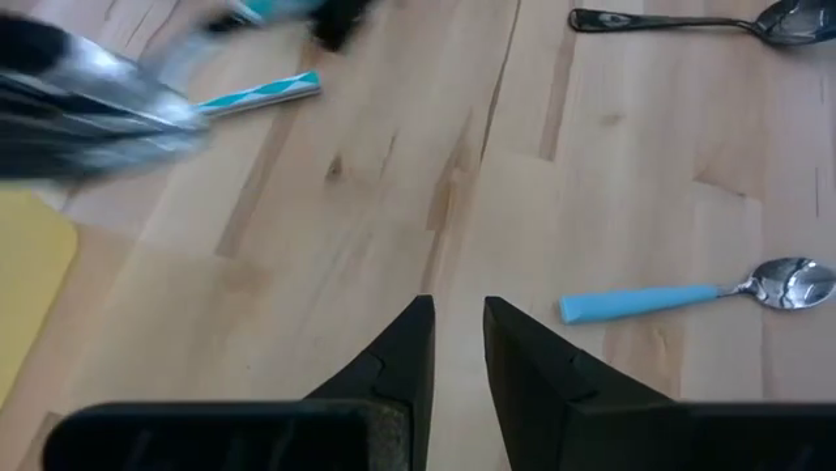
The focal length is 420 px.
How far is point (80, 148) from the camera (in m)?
0.24
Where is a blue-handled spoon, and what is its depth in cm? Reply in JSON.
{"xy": [790, 283], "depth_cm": 23.3}
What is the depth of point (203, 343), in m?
0.22
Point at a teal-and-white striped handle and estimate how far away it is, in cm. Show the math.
Position in the image: (294, 87)
Opposite edges: (200, 110), (319, 80)
Size in the image = √((319 - 200)² + (110 - 80)²) = 123 px
True size ≈ 7.3 cm
Distance from the camera = focal length × true size / size in the image = 420 × 7.3 / 123 = 24.9 cm
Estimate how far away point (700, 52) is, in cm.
29.5
